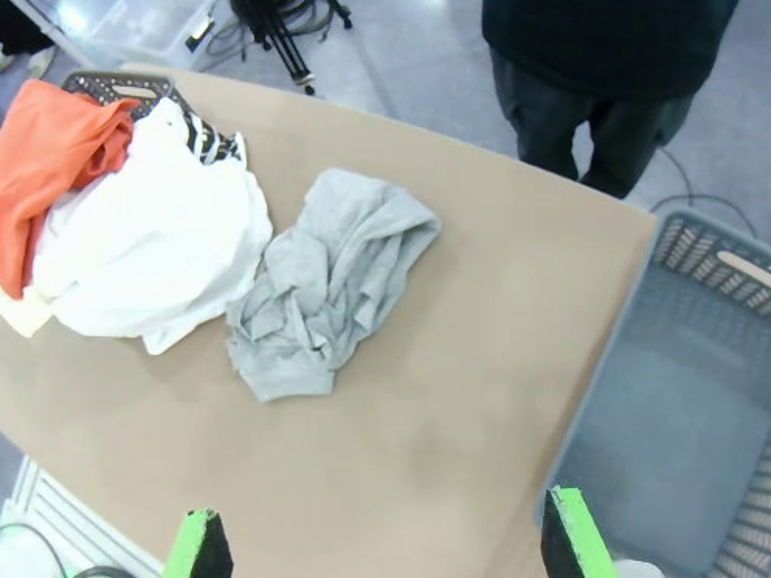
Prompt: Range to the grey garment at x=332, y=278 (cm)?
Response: Maybe 55.6 cm.

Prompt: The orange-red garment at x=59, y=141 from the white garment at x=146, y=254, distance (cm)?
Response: About 17.1 cm, straight-line.

